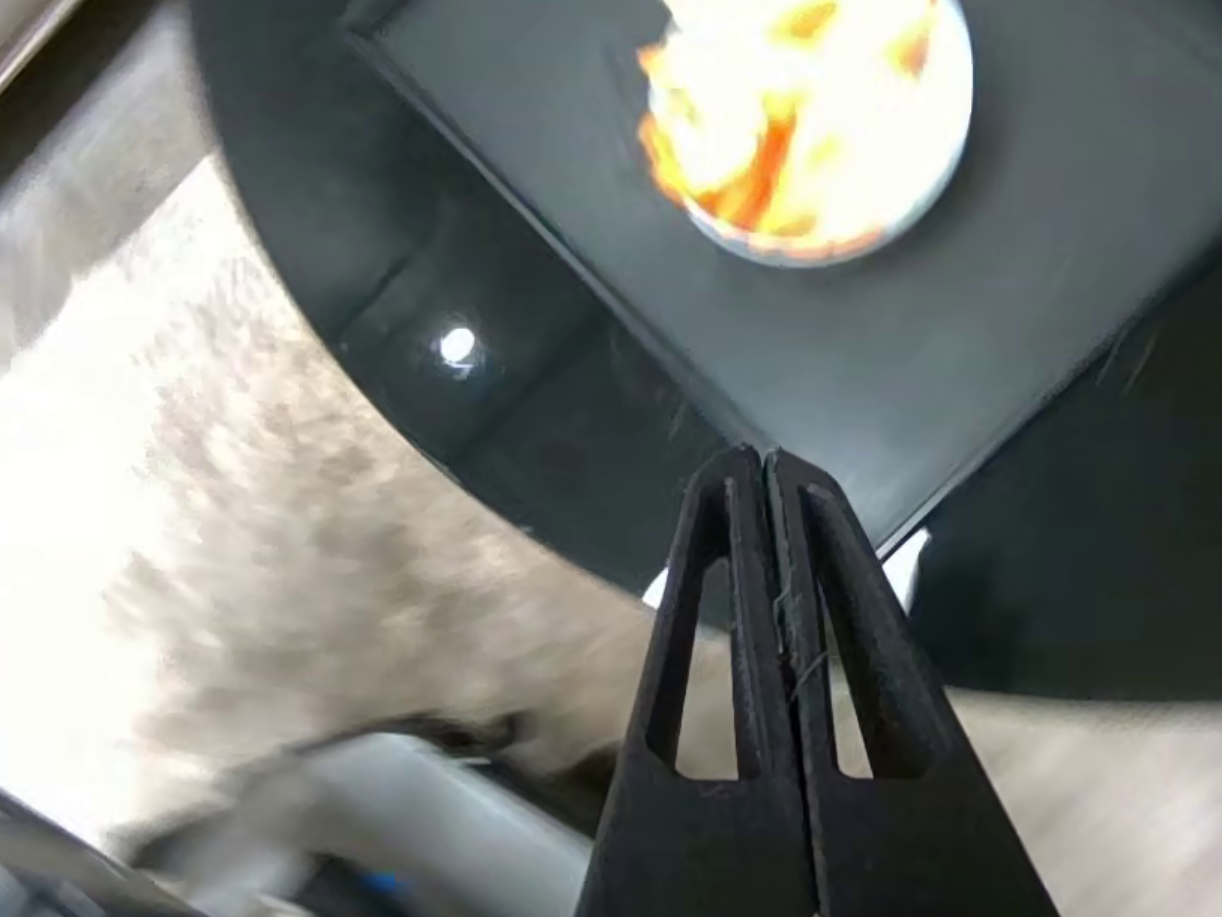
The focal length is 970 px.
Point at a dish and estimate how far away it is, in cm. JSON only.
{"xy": [812, 111], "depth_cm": 36.4}
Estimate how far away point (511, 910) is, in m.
0.62
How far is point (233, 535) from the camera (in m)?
0.98
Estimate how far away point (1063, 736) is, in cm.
77.2
